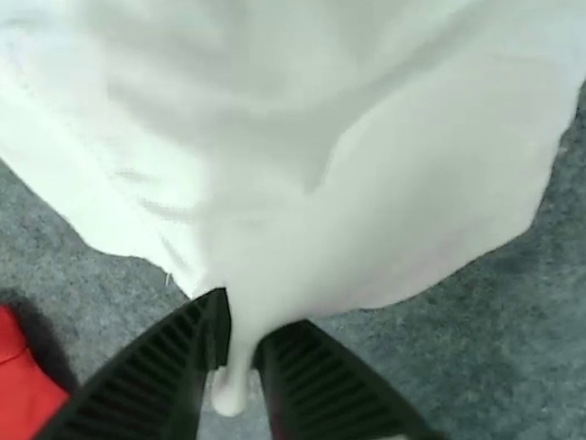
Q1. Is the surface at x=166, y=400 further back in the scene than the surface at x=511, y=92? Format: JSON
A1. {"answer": false}

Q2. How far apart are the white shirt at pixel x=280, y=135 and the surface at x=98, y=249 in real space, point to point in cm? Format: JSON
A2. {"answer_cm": 7.9}

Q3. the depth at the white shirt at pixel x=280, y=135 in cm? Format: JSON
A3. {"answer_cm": 16.7}

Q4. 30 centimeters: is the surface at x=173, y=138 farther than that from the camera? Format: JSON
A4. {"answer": false}

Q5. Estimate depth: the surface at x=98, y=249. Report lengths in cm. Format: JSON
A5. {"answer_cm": 18.3}

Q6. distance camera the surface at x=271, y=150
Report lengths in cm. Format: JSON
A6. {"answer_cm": 16.7}

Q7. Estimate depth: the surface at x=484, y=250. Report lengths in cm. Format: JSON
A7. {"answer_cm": 18.1}

